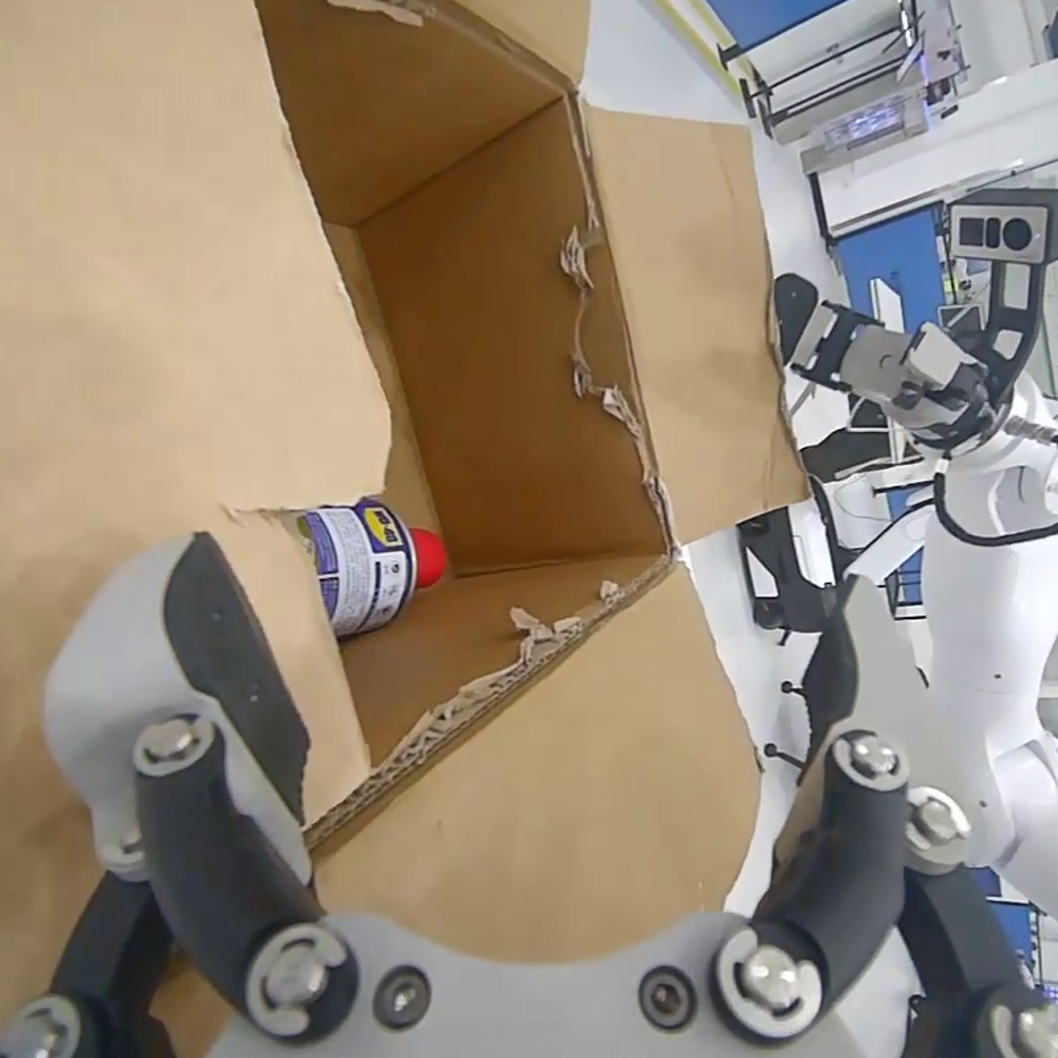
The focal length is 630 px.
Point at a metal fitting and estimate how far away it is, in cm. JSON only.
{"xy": [772, 991], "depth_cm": 5.6}
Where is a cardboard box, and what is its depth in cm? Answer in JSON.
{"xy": [226, 144], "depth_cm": 13.7}
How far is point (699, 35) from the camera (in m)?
3.258
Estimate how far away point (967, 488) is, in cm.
43.3
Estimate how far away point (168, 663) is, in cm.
7.9
